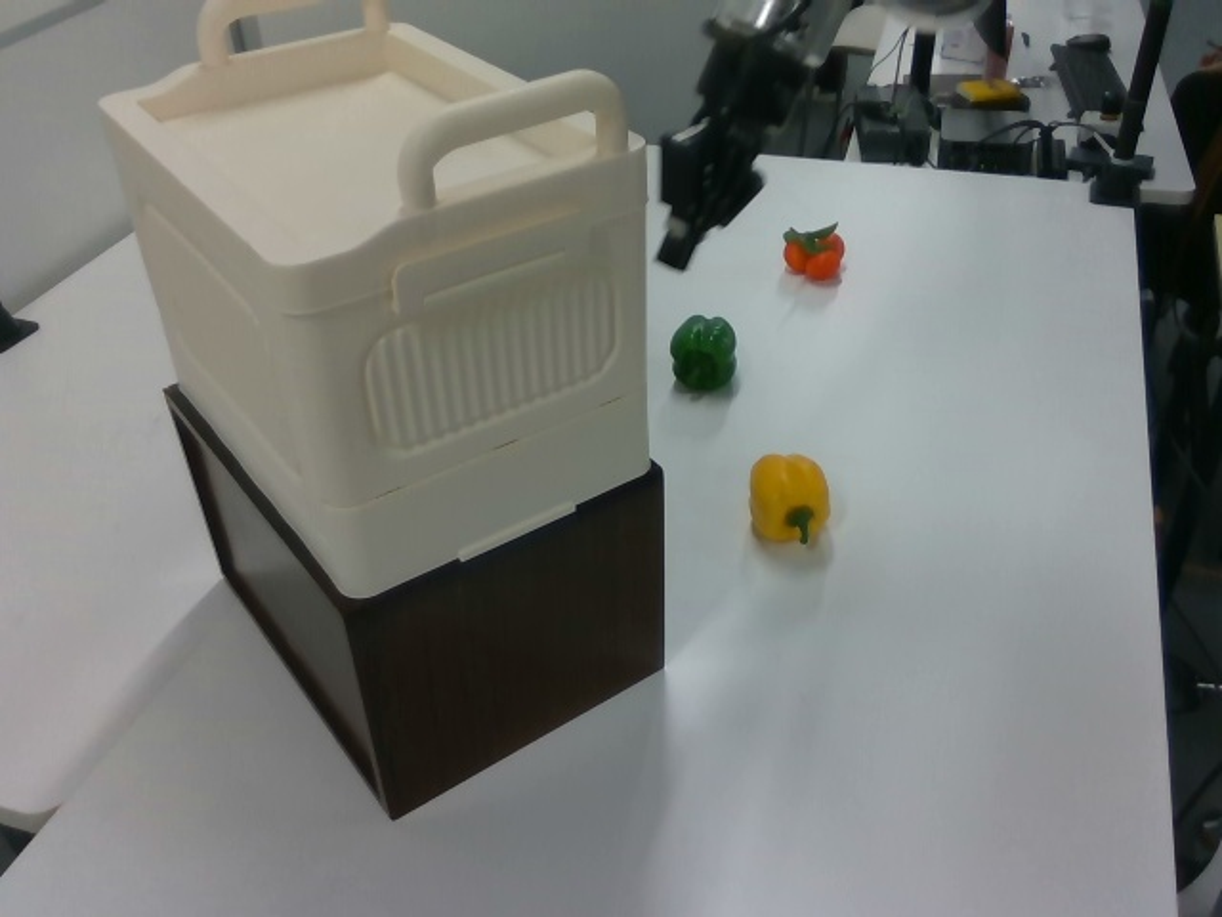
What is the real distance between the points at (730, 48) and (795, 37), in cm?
4.9
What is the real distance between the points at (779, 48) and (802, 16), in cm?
2.9
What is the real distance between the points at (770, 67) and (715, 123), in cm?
5.5
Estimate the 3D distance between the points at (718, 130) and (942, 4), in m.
0.184
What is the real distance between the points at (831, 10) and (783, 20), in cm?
3.7
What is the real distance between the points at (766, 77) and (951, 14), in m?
0.135
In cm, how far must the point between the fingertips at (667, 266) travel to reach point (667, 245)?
2.0
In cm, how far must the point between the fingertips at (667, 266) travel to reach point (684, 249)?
2.2
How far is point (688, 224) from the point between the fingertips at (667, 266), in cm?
3.9
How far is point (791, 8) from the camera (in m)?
0.832
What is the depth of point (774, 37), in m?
0.844
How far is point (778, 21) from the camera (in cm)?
83.5
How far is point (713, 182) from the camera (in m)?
0.888
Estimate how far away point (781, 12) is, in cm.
83.3
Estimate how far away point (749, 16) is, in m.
0.841
